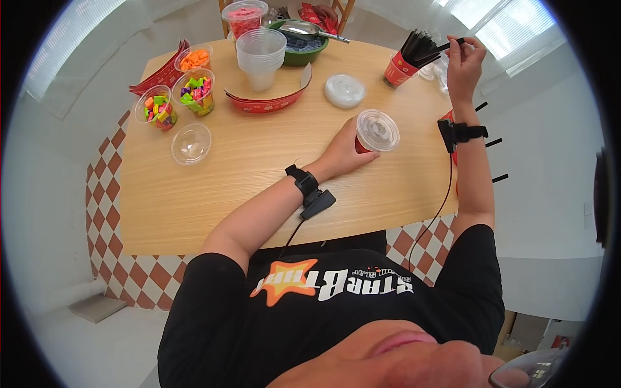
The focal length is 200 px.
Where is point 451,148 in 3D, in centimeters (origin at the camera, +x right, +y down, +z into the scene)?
(29.8, -10.1, 32.0)

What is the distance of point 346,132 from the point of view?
37.1cm

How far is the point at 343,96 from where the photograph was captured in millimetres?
431

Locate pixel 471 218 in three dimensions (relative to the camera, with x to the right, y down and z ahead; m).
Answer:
(0.300, 0.037, 0.268)

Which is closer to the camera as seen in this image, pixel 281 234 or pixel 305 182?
pixel 305 182

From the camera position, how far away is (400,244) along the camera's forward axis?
1.232 metres

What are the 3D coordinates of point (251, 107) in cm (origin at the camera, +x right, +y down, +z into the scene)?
(-11.5, -18.8, 37.5)

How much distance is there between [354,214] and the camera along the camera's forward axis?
41.7cm

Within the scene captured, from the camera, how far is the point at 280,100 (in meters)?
0.368

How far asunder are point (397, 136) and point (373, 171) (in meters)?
0.113

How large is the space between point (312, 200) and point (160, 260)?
1.176 meters

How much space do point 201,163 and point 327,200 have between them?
27.6 cm

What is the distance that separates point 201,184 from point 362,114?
35.5 centimetres

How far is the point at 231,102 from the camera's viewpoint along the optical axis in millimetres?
406

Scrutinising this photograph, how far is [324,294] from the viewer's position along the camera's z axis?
0.233m

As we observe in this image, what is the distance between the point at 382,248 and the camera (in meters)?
0.587

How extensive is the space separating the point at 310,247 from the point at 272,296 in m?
0.302

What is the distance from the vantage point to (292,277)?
0.251m

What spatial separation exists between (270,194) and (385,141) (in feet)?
0.776
